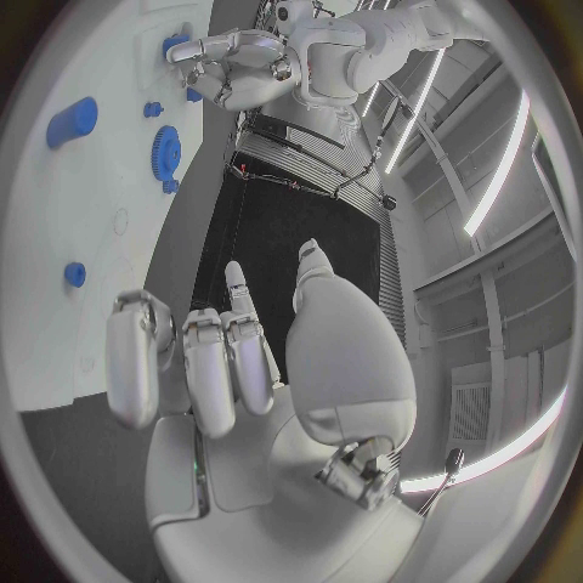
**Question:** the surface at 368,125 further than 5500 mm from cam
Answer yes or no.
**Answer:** no

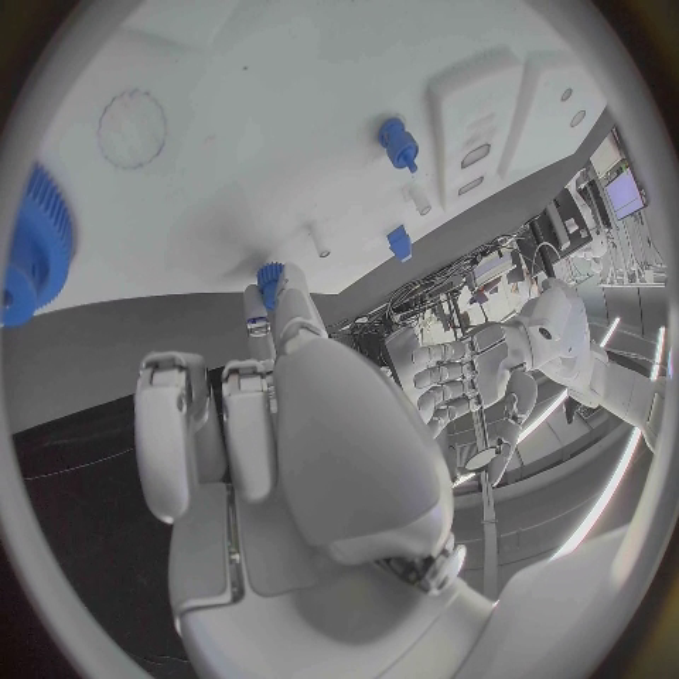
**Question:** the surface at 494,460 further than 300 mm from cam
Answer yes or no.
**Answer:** yes

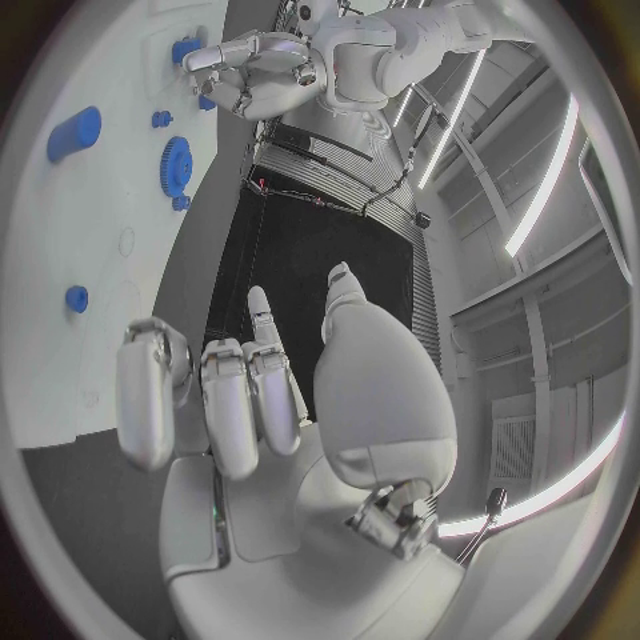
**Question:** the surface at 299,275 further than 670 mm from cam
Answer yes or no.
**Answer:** yes

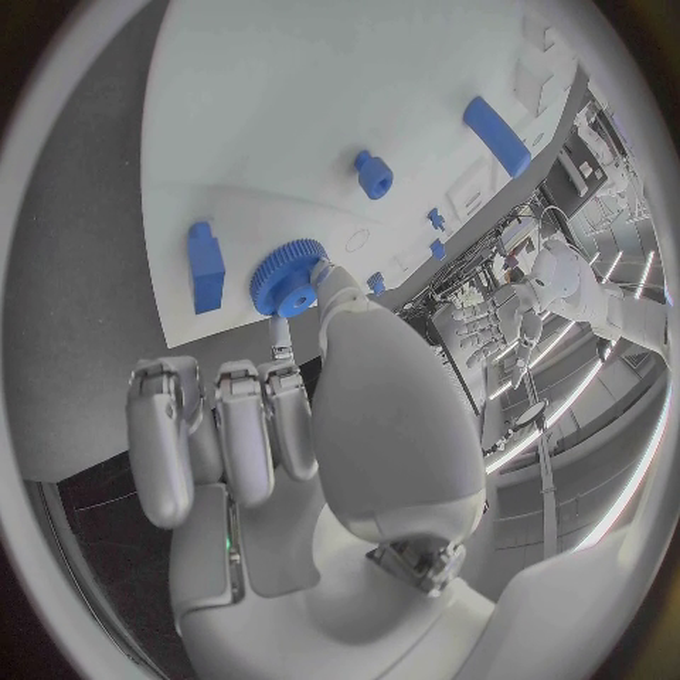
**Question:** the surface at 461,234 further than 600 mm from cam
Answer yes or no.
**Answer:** no

